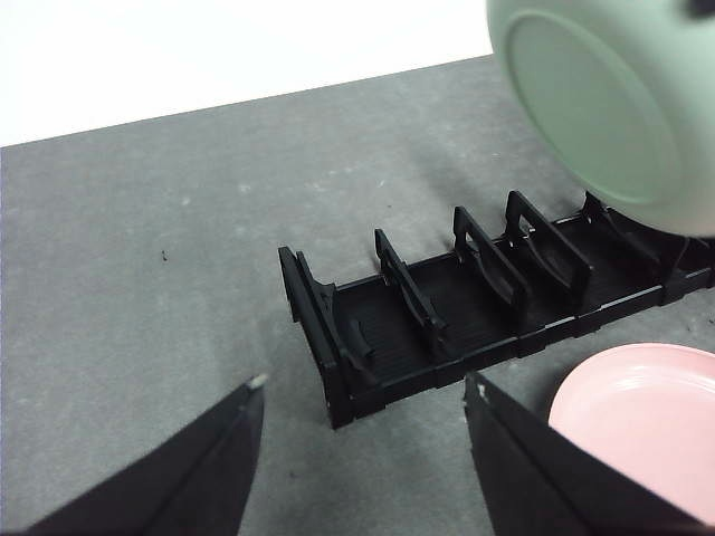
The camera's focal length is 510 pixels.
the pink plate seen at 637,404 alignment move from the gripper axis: Right: 19cm; down: 15cm
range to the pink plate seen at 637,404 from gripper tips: 32cm
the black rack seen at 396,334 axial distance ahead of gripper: 27cm
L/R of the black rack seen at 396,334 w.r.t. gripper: Right
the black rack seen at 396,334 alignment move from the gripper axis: Right: 2cm; down: 13cm
